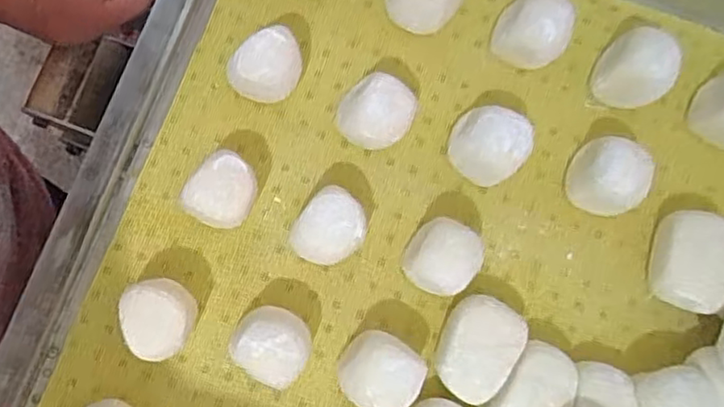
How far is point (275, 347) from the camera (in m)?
0.445
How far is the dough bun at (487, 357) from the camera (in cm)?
47.9
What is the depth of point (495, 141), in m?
0.482
